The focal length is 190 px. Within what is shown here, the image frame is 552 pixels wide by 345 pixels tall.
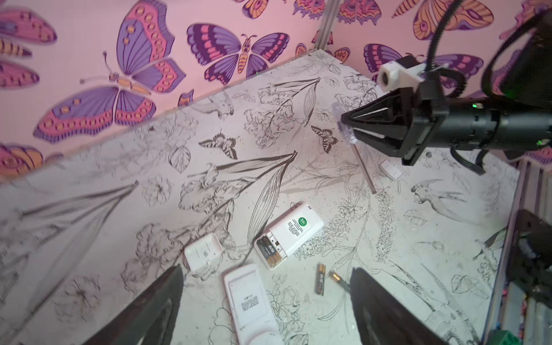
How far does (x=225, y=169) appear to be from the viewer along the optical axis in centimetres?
41.4

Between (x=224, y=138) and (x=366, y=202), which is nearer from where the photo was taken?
(x=366, y=202)

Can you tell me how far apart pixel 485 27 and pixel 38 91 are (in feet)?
3.238

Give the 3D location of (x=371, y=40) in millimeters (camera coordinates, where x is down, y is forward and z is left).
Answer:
(-440, 701, -339)

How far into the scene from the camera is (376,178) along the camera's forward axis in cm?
47.1

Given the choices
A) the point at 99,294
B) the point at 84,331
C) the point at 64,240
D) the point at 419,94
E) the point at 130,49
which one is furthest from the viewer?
the point at 130,49

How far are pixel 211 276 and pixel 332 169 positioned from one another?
0.324 m

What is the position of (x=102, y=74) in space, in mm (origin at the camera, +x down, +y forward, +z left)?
(-179, 355, 339)

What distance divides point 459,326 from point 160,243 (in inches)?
19.77

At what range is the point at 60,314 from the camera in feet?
0.819

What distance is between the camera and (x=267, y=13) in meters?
0.550

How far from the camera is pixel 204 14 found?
1.403ft

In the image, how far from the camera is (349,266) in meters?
0.353

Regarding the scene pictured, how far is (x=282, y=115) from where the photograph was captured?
0.535 m

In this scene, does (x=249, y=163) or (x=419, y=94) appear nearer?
(x=419, y=94)

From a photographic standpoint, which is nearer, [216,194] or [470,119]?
[470,119]

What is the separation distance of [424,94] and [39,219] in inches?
23.01

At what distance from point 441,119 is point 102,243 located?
0.490m

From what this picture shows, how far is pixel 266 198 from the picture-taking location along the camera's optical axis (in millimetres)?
396

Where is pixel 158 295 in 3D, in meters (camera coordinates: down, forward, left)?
(0.044, 0.074, 0.046)

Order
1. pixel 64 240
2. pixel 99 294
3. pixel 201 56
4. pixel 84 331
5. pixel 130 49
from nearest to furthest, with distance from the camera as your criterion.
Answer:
pixel 84 331 < pixel 99 294 < pixel 64 240 < pixel 130 49 < pixel 201 56

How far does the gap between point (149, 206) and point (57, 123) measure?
9.41 inches

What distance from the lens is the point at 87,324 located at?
25.1cm
